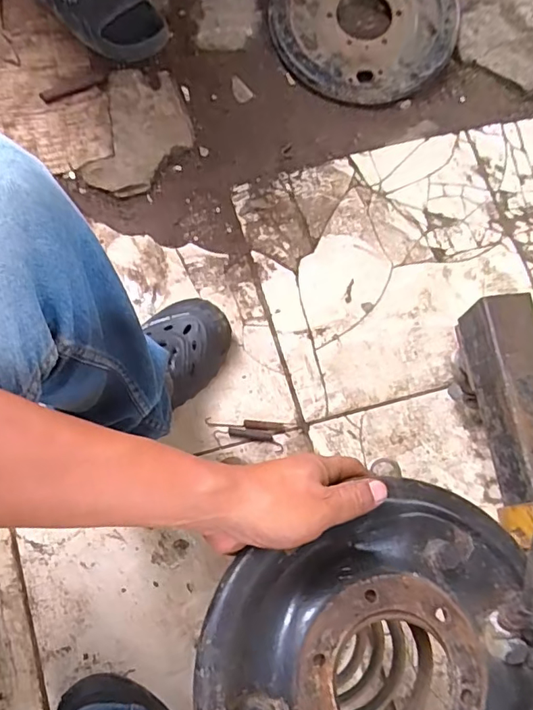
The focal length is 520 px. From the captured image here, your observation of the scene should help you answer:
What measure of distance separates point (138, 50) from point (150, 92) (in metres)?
0.068

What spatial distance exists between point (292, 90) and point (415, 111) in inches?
7.75

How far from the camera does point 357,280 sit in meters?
0.799

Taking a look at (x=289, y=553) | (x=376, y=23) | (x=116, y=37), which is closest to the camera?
(x=289, y=553)

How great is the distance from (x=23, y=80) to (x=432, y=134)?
2.107 feet

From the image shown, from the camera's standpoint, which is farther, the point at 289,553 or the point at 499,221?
the point at 499,221

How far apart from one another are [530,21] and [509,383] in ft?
2.279

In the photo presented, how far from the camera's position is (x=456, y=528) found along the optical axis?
14.99 inches

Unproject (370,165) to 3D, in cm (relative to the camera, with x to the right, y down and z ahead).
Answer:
(15.8, -28.4, 87.9)

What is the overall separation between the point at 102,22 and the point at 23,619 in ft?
2.785

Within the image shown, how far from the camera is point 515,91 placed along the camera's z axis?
93.3 centimetres

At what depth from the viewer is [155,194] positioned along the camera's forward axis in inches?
32.56

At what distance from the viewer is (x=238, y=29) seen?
36.59 inches

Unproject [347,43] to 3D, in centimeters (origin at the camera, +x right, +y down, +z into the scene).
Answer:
(12.4, -48.1, 92.5)

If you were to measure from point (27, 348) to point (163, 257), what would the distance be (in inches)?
20.41

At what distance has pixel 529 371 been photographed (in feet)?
1.921

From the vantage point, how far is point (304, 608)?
1.111 ft

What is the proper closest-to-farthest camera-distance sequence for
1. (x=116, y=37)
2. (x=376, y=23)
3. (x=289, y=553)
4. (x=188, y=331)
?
1. (x=289, y=553)
2. (x=188, y=331)
3. (x=116, y=37)
4. (x=376, y=23)

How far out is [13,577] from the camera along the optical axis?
1.949 ft

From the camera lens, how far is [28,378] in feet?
0.976

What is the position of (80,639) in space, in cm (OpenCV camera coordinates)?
(-22.8, 34.9, 57.6)

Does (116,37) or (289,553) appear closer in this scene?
(289,553)

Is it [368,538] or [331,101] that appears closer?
[368,538]
